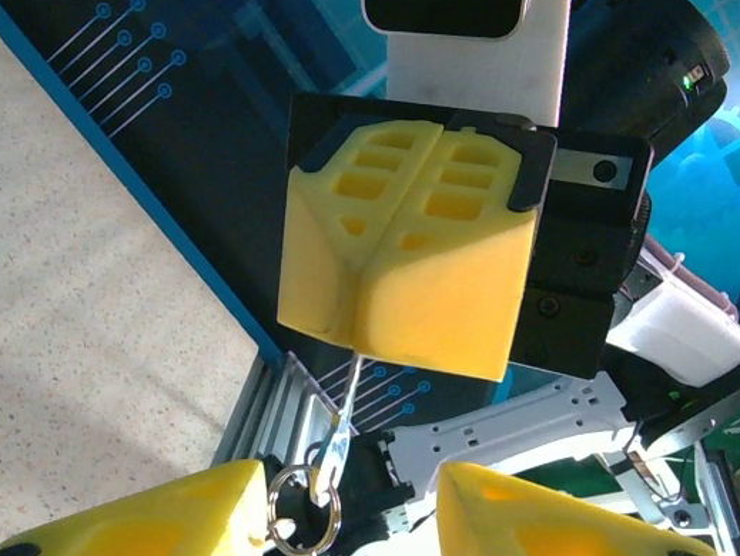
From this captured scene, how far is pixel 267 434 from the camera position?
0.609 m

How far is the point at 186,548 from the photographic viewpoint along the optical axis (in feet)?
0.211

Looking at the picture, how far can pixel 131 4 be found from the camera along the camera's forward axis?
2.095 ft

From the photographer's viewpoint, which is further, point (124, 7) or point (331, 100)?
point (124, 7)

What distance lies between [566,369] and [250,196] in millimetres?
604

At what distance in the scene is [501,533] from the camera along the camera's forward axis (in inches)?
2.67

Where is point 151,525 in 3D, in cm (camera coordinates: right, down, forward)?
(-2.8, 3.2, 7.0)

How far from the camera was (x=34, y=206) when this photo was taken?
48.2 centimetres

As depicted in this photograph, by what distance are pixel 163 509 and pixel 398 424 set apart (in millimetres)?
765

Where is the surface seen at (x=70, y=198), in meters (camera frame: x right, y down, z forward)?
(-0.297, -0.079, 0.535)

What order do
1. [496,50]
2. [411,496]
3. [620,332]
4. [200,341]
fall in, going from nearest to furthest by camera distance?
[496,50], [620,332], [411,496], [200,341]

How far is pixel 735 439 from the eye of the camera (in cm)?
66.6

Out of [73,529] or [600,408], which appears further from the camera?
[600,408]

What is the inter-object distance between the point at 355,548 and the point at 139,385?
228mm

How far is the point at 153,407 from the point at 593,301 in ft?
1.377

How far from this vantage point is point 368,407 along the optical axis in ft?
2.636

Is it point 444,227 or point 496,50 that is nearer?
point 444,227

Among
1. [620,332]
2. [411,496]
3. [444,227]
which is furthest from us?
[411,496]

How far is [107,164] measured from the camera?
0.633m

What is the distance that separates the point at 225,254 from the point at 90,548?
696 millimetres

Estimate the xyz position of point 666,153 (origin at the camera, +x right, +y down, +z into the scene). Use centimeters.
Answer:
(12.3, -5.2, 23.5)

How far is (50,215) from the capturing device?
19.39 inches

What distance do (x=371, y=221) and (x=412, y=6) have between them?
0.076 m
